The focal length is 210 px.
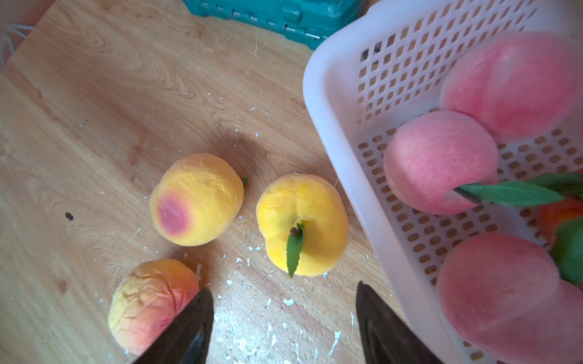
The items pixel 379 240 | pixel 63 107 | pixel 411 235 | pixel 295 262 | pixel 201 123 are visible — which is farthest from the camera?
pixel 63 107

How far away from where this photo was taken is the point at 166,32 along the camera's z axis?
298 millimetres

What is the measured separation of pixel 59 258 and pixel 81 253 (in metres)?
0.032

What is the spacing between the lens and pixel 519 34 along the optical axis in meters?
0.150

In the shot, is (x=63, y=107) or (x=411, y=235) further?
(x=63, y=107)

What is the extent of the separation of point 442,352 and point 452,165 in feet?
0.327

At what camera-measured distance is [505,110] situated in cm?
15.4

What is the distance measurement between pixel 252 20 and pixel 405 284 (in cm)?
29.0

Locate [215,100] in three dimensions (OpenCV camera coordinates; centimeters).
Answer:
(-9.9, -9.9, 26.6)

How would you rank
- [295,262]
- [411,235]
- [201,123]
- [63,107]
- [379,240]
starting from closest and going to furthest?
[379,240] → [295,262] → [411,235] → [201,123] → [63,107]

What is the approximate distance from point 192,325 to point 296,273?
0.341ft

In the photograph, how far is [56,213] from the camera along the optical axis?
266mm

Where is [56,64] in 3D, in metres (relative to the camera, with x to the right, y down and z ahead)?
(-0.373, -0.174, 0.316)

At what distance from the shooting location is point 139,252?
242 millimetres

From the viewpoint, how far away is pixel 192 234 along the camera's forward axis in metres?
0.171

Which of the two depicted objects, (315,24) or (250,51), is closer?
(315,24)

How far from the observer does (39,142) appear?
29.2 centimetres

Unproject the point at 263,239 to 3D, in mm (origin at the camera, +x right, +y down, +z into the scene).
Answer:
(-31, 58, 226)

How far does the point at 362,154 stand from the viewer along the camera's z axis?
224mm

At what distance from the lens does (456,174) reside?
0.463 ft

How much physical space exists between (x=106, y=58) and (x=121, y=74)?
0.045 meters

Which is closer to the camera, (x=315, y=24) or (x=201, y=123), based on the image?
(x=315, y=24)

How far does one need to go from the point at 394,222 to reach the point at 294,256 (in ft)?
0.392
